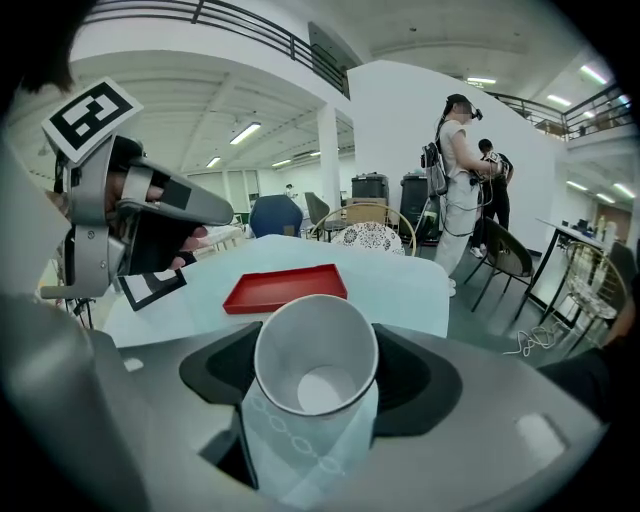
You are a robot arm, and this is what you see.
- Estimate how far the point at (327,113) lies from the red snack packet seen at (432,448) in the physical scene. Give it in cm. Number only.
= no red snack packet visible
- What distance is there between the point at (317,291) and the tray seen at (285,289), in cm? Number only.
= 5.8
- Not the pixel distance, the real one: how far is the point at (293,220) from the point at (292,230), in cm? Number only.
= 12.5
